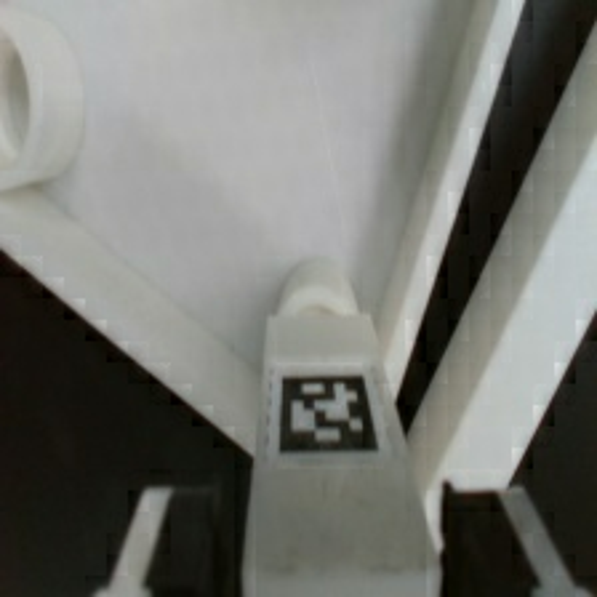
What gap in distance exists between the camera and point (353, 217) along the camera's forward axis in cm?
15.6

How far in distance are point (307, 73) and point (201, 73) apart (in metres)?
0.039

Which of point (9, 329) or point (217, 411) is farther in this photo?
point (9, 329)

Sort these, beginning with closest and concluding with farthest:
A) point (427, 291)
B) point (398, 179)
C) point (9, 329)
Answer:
point (427, 291)
point (398, 179)
point (9, 329)

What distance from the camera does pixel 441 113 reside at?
0.149m

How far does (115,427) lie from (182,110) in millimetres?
80

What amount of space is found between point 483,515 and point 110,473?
15.4cm

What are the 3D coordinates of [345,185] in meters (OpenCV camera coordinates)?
(0.016, -0.023, 0.155)

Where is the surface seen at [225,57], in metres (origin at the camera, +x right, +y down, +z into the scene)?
(-0.028, -0.048, 0.152)

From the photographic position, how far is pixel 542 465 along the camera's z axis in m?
0.167

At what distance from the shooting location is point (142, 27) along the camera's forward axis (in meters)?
0.152

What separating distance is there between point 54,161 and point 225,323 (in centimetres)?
6.7

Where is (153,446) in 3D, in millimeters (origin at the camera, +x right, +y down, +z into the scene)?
(-62, 36, 176)

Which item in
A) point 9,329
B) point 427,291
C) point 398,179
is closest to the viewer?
point 427,291

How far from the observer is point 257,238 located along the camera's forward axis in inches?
6.28

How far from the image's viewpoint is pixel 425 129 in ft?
0.491

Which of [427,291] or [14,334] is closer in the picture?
[427,291]

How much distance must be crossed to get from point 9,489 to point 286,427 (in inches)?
6.44

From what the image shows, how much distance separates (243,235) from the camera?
160 mm

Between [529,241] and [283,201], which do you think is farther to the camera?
[283,201]

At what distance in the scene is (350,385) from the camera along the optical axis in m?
0.100

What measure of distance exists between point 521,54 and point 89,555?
207mm

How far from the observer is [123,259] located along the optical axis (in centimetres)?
16.4
